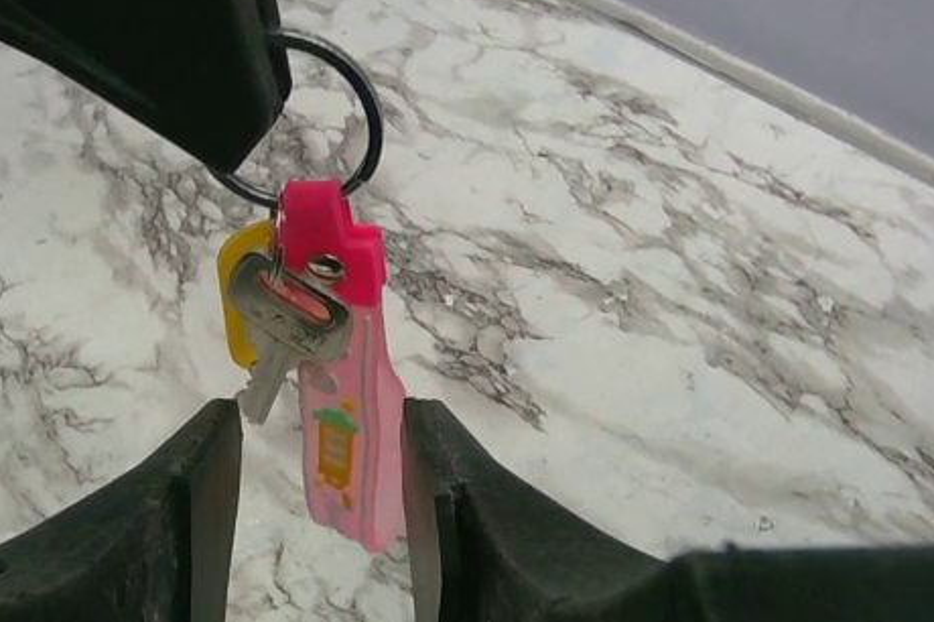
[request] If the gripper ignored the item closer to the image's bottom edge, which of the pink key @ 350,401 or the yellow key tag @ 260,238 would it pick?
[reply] The yellow key tag.
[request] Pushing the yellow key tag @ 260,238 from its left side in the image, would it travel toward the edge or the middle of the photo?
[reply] The middle.
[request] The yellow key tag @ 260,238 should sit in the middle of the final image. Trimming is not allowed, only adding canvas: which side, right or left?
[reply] Left.
